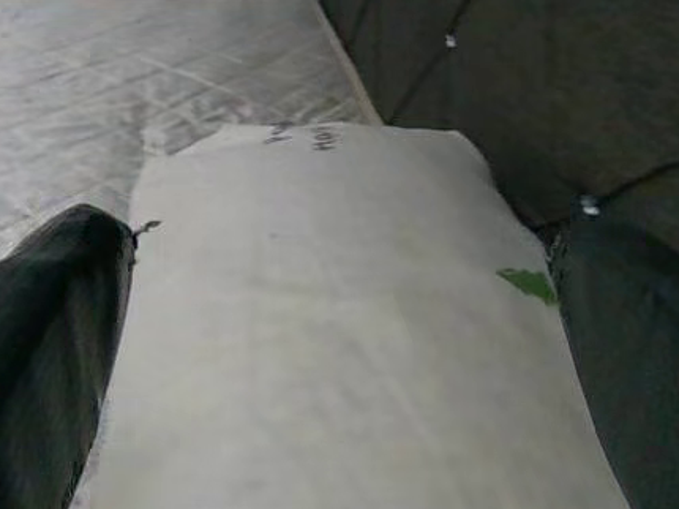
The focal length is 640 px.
nearer the camera? the surface at <610, 444> or the surface at <488, 487>
Reply in plain English.
=> I'd say the surface at <610, 444>.
86 centimetres: is the surface at <512, 350> farther than that from the camera?
=> No.
Compute the depth of the surface at <592, 267> in camera coordinates. Round it. Reply in plain English.
=> I'd estimate 9 centimetres.
How far back is the surface at <318, 106> relative to the surface at <56, 332>, as seen by the camera? Round it. Reply in plain English.
=> By about 85 centimetres.
Say the depth of the surface at <419, 328>. Round it. Reply in plain English.
=> 37 centimetres or so.
